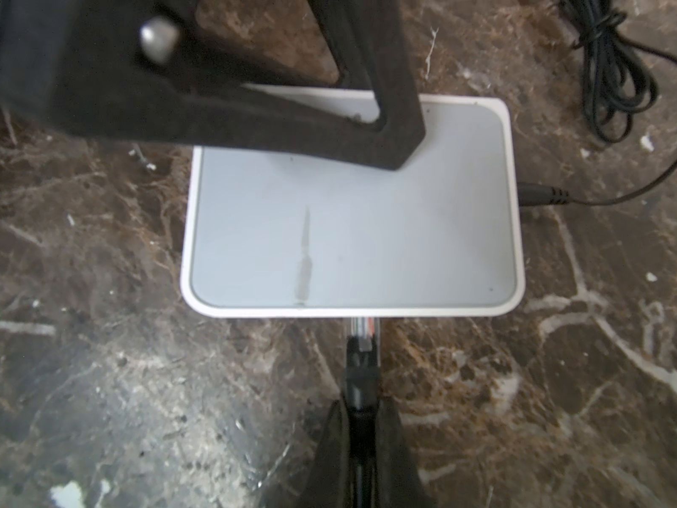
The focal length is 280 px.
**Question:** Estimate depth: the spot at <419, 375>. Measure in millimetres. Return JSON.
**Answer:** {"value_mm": 101}

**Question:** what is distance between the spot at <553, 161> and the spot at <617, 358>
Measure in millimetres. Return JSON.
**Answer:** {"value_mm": 78}

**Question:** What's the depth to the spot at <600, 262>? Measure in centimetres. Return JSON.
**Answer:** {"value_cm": 11}

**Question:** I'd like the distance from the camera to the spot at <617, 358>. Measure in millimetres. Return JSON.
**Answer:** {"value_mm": 101}

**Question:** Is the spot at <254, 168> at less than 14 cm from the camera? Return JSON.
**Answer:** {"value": true}

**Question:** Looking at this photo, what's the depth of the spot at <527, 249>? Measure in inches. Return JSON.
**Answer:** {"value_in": 4}

